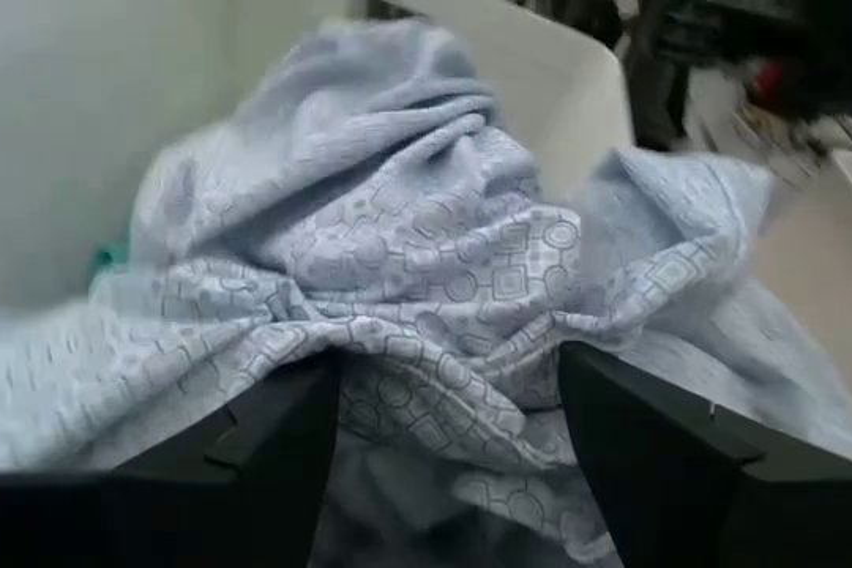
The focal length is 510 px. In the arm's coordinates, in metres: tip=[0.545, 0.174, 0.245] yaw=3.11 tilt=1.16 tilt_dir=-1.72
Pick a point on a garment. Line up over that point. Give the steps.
Garment: at (346, 229)
Where the gripper would land: (455, 372)
Offset right in the picture ≈ -0.028 m
Offset up in the picture ≈ 0.021 m
Picture right, in the arm's axes = (cos(yaw), sin(yaw)) = (cos(3.11), sin(3.11)) = (-1.000, 0.032)
Picture up, in the arm's axes = (-sin(yaw), cos(yaw)) = (-0.032, -1.000)
Move = offset right × picture right + offset up × picture up = -0.028 × (-1.000, 0.032) + 0.021 × (-0.032, -1.000) = (0.027, -0.022) m
New position = tip + move = (0.545, 0.174) + (0.027, -0.022) = (0.572, 0.152) m
Length of the move = √(0.027² + (-0.022)²) = 0.035 m
Lined up already (within 0.02 m)? 0.035 ≥ 0.02, so no
